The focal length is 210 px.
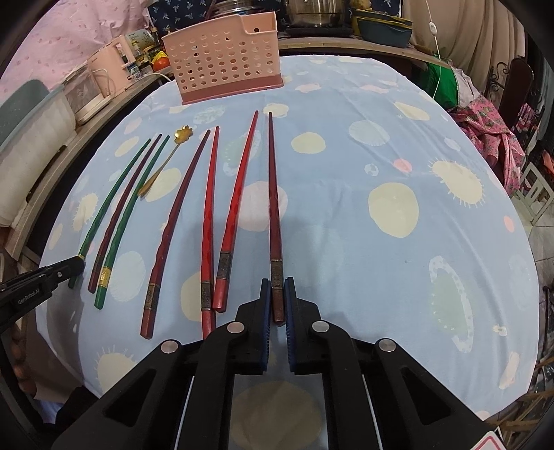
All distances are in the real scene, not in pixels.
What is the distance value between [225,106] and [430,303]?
335mm

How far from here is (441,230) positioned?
0.433ft

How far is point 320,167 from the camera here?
17.9 centimetres

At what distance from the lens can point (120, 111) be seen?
0.411 m

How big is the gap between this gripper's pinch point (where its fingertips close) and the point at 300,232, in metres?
0.043

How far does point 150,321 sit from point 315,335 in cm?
11.8

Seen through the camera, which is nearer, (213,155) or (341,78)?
(213,155)

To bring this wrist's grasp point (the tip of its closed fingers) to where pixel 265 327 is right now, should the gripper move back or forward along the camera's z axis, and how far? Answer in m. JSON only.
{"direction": "back", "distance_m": 0.054}

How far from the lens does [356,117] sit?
0.218 meters

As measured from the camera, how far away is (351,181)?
166mm

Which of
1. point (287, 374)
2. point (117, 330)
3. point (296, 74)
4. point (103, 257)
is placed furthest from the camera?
point (296, 74)

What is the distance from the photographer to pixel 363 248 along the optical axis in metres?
0.135

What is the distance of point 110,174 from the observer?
239 millimetres

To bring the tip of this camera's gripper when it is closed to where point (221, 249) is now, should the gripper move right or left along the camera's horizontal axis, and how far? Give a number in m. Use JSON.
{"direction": "left", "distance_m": 0.041}

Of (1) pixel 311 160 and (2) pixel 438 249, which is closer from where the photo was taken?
(2) pixel 438 249

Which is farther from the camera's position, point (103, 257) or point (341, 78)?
point (341, 78)

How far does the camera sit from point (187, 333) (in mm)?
118

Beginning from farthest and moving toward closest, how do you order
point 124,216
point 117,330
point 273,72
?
point 273,72 > point 124,216 > point 117,330

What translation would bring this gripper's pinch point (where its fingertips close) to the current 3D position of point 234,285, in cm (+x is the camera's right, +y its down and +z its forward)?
(-2.9, -0.2, 0.4)

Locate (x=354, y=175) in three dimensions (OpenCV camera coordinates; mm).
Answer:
(64, -49, 170)

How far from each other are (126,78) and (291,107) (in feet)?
2.613

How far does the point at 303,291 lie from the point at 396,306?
0.197 ft

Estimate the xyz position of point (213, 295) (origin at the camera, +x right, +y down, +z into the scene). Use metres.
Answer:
(-0.042, 0.041, 0.131)

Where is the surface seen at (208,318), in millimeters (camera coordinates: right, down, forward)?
(-43, 53, 120)

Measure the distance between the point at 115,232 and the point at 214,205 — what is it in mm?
118

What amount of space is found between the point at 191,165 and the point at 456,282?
10.23 inches

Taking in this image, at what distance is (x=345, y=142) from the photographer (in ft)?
0.637
